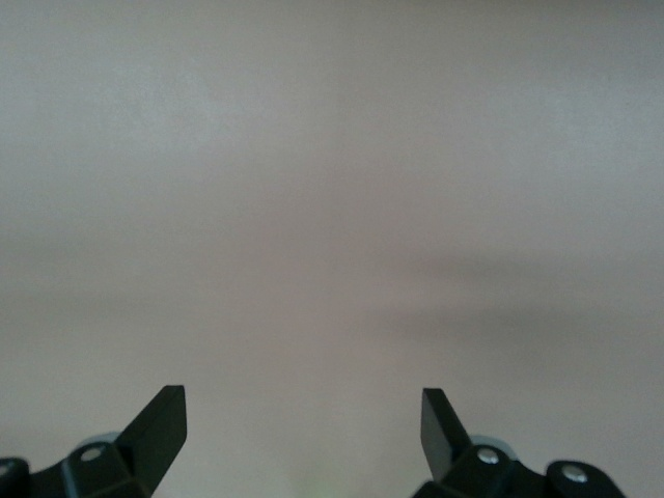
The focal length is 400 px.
Prompt: Please tell me the depth of the spot at x=489, y=27 as seen from the camera. [m]
Response: About 0.503 m from the camera.

Prompt: Report the depth value at the spot at x=381, y=27. [m]
Response: It's roughly 0.506 m from the lens.

Prompt: depth from camera for the spot at x=574, y=283
[m]
Response: It's about 0.567 m away.

